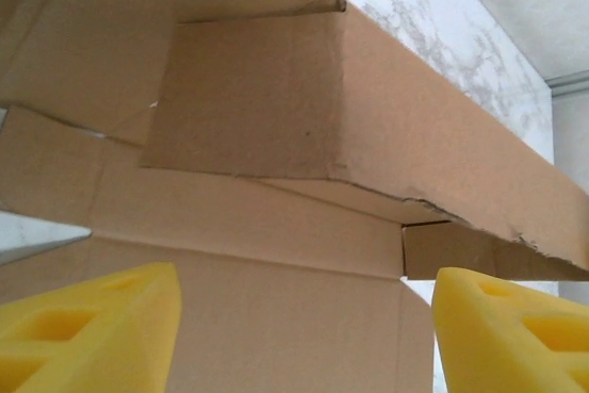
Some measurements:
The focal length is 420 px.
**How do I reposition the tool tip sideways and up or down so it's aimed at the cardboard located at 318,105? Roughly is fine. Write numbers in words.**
right two millimetres, up thirty-four millimetres

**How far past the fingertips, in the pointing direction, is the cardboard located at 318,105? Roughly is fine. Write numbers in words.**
twenty-four millimetres

